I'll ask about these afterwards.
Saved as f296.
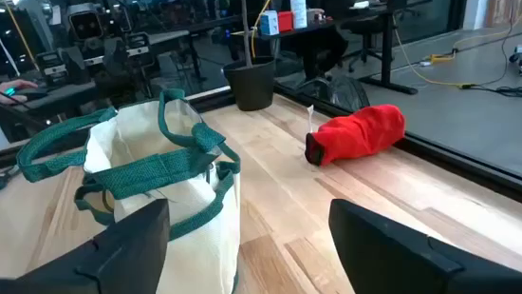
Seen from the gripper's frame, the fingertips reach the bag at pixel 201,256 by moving 2.8 cm to the left, 8.6 cm down and 8.2 cm forward.
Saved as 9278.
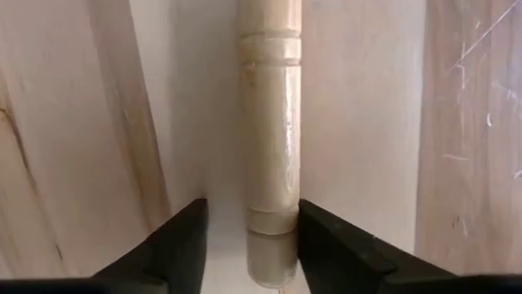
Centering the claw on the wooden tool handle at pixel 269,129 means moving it 0.1 cm to the right and 3.4 cm up.
